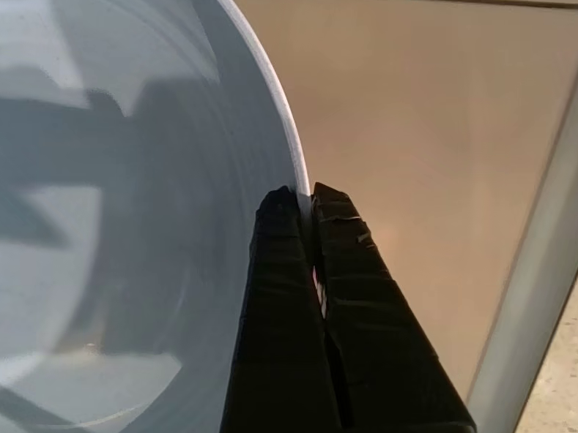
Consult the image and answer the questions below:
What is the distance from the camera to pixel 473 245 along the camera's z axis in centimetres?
29.6

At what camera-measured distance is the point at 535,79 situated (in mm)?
254

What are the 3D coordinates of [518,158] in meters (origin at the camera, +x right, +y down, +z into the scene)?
(0.126, -0.032, 0.269)

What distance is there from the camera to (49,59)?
19.0cm

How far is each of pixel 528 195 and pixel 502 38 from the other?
0.283ft

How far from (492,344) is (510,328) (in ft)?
0.056

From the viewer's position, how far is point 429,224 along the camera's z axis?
0.310 m

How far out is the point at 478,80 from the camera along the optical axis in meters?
0.271

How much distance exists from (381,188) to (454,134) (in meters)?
0.059

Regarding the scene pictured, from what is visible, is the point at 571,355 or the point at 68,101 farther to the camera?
the point at 571,355

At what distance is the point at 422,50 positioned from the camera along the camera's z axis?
0.937 ft

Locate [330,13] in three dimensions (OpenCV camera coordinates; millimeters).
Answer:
(26, -132, 314)

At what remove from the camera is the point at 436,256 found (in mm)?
311

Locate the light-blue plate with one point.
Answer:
(22,214)

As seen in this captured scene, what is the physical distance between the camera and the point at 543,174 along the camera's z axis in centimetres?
26.3

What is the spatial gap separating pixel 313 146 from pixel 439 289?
131 millimetres

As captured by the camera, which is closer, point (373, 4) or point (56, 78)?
point (56, 78)
